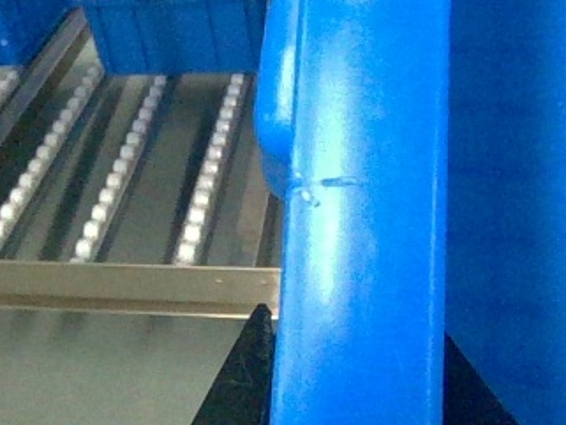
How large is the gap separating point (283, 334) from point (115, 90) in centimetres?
131.7

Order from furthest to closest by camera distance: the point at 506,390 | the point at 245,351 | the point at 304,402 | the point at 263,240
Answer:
the point at 263,240 → the point at 506,390 → the point at 245,351 → the point at 304,402

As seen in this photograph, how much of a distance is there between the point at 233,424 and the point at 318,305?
0.02m

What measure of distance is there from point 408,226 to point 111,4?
4.157 feet

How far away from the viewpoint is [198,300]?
0.99m

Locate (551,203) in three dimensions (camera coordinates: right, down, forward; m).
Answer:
(0.082, -0.003, 0.221)

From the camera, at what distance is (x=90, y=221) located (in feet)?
3.48

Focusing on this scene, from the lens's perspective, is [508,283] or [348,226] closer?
[348,226]

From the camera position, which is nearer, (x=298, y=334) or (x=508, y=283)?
(x=298, y=334)

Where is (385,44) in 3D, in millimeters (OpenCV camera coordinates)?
(10, -17, 71)

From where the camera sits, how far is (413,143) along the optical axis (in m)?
0.07

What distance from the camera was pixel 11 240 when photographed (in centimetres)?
105.6

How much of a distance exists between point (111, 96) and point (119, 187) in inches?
10.74

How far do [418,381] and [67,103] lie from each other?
128.4 centimetres

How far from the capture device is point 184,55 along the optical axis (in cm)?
130.6

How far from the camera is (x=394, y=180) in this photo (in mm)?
69

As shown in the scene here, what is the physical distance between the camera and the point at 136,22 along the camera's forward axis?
1.26m

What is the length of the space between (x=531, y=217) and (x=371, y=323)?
6.61 inches

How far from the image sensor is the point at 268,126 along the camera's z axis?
76mm

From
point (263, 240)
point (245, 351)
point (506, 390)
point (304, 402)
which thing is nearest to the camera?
point (304, 402)

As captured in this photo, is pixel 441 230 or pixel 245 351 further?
pixel 245 351

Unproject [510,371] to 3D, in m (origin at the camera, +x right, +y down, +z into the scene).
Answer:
(0.066, 0.046, 0.212)

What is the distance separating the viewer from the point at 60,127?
4.047 feet
